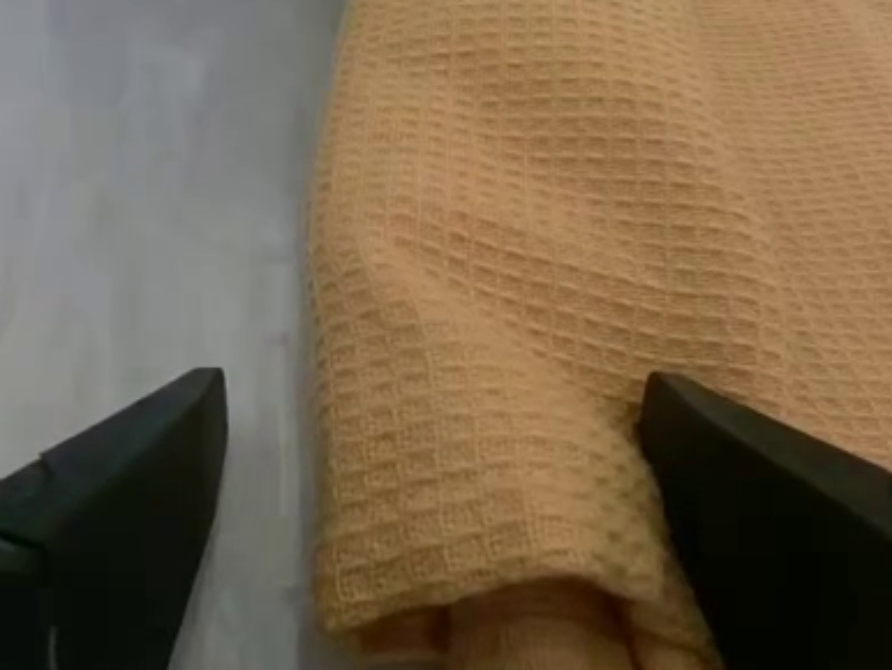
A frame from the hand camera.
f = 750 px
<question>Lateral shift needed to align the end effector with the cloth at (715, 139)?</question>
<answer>right by 1.8 in</answer>
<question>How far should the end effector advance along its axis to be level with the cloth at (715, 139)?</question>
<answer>about 0.9 in</answer>
